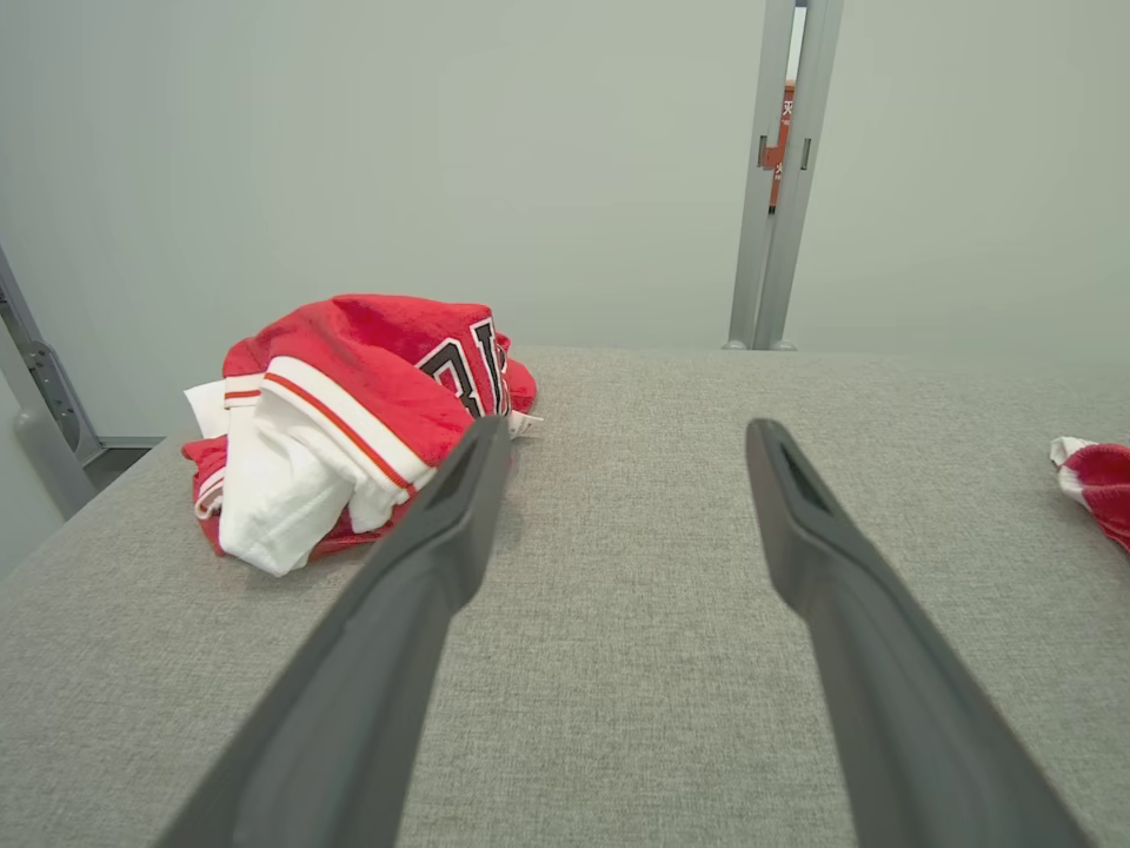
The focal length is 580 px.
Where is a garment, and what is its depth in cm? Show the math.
Position in the image: (345, 402)
Endpoints: (195, 508), (494, 326)
Size in the image = sqrt((494 - 195)^2 + (508 - 326)^2) = 350 px
Real size: about 16.0 cm
Distance = focal length * real size / size in the image = 580 * 16.0 / 350 = 26.5 cm
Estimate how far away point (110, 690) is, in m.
0.210
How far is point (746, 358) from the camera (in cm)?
45.1
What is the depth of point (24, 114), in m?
0.636
